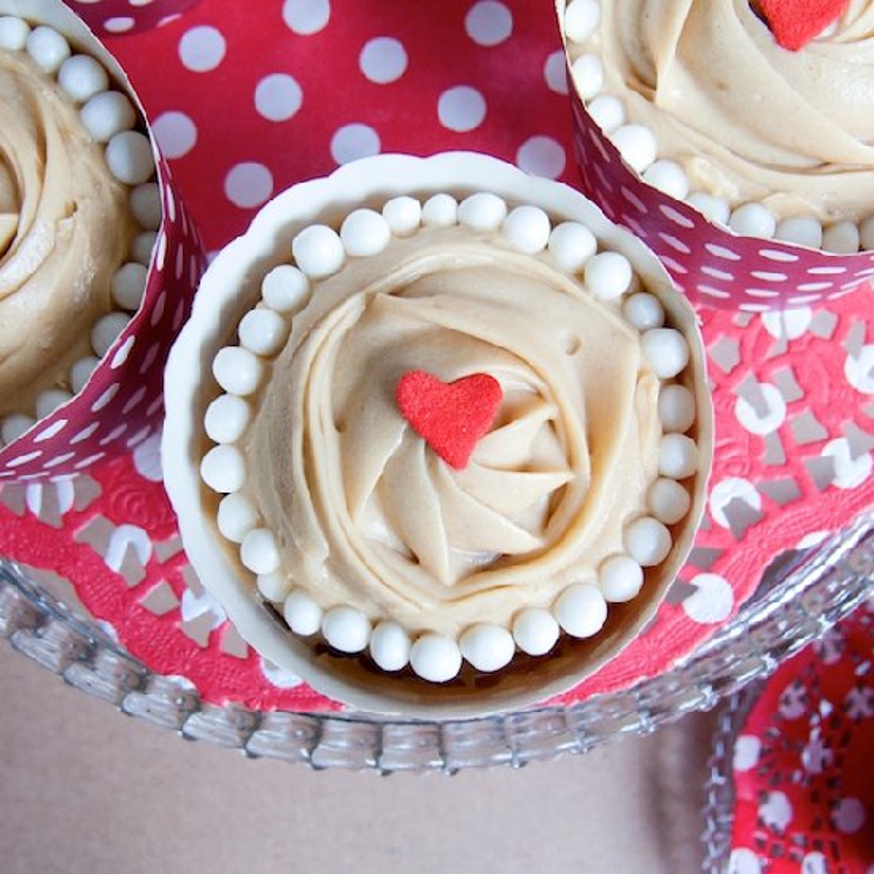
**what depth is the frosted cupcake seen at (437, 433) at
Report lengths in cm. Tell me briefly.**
About 24.2 centimetres from the camera.

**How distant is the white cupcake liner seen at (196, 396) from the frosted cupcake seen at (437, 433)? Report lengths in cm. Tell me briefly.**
It comes to 4.0 centimetres.

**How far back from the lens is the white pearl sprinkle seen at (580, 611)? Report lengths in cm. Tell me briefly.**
Around 25.0 centimetres.

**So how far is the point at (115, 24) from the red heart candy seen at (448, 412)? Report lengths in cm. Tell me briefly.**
Roughly 9.4 centimetres.

